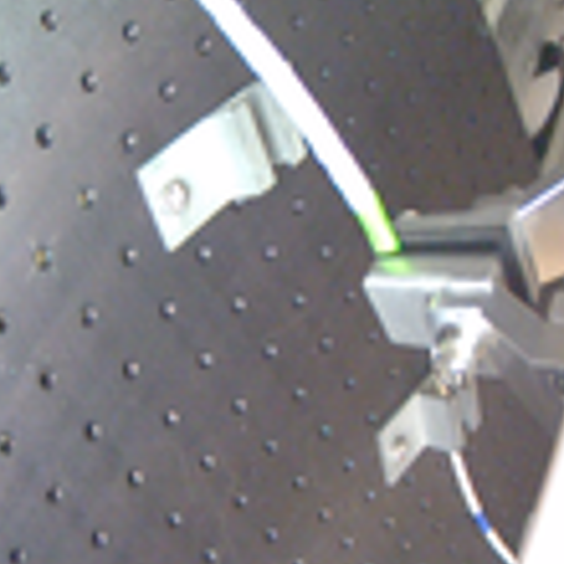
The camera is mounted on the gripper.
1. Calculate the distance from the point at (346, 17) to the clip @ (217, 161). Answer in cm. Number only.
10.4
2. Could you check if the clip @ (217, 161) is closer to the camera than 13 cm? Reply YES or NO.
NO
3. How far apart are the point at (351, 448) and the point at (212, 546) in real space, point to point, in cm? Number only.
9.0
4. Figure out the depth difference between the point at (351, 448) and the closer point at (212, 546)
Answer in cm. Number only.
5.2
